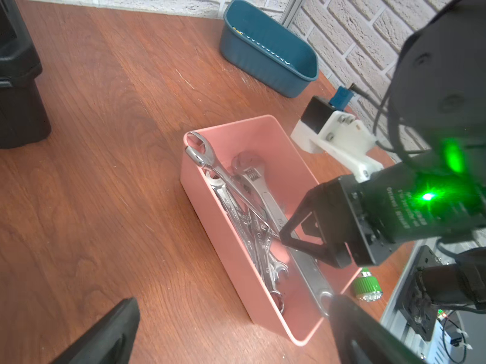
How far must I push the gripper forward so the fingertips line up with the big adjustable wrench near <264, 192>? Write numbers in words.

twenty-one centimetres

Should the TCP slide left or right to align with the big adjustable wrench near <264, 192>?

right

